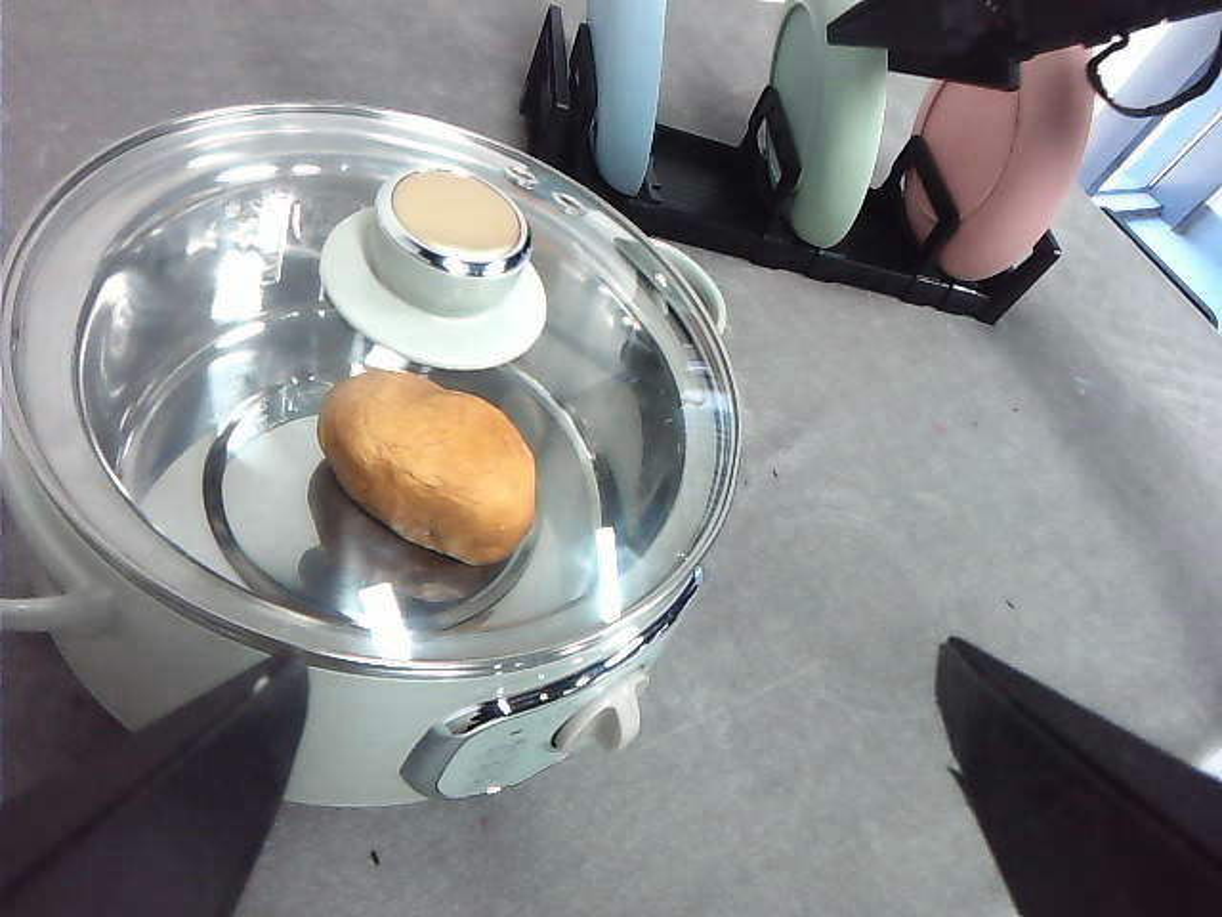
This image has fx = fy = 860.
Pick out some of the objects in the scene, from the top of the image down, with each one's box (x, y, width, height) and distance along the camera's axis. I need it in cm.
- green plate: [771, 0, 117, 246]; 54.5 cm
- black dish rack: [519, 6, 543, 319]; 67.7 cm
- pink plate: [905, 46, 189, 233]; 59.8 cm
- glass pot lid: [4, 105, 735, 569]; 32.7 cm
- brown bread roll: [319, 371, 216, 194]; 31.7 cm

